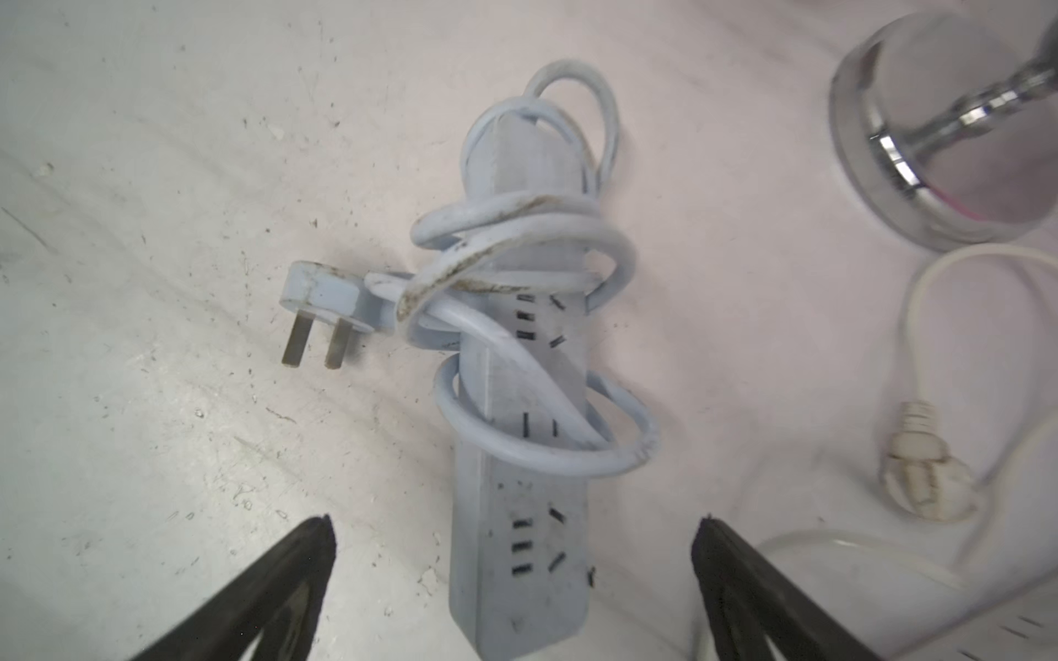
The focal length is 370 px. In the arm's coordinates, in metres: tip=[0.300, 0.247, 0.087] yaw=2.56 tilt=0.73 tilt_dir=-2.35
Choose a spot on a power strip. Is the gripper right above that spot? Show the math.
Power strip: at (492, 514)
Spot straight below the gripper: (505, 523)
Error right in the picture ≈ -0.004 m
Error up in the picture ≈ 0.002 m
Picture right, in the arm's axes = (cos(yaw), sin(yaw)) = (cos(2.56), sin(2.56)) = (-0.836, 0.549)
Picture up, in the arm's axes = (-sin(yaw), cos(yaw)) = (-0.549, -0.836)
Move = error right · picture right + error up · picture up = -0.004 · (-0.836, 0.549) + 0.002 · (-0.549, -0.836) = (0.002, -0.004) m
Goal = tip + move = (0.300, 0.247) + (0.002, -0.004) = (0.302, 0.243) m
Length of the move = √(0.002² + (-0.004)²) = 0.004 m
Lined up (within 0.02 m)? 0.004 < 0.02, so yes
